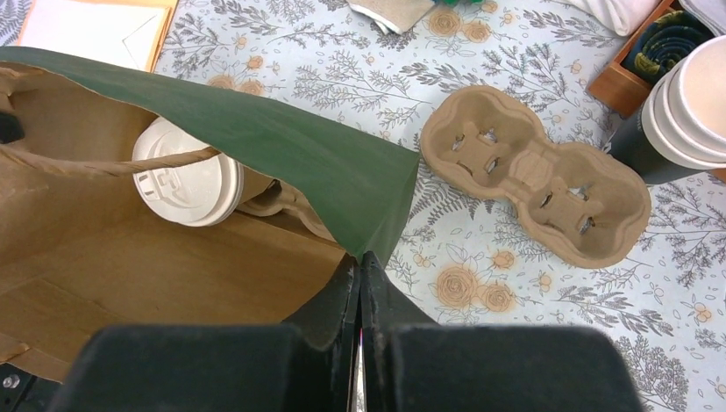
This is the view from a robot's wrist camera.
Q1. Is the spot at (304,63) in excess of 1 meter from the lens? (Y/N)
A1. N

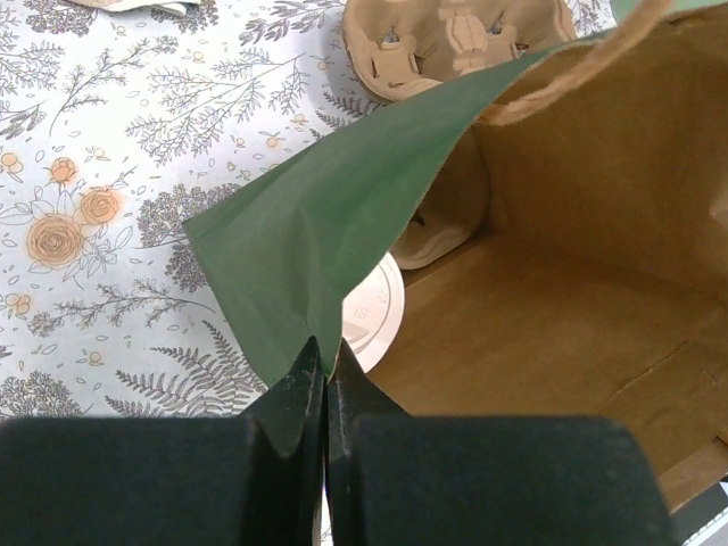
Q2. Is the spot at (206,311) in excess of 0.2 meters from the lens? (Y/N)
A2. Y

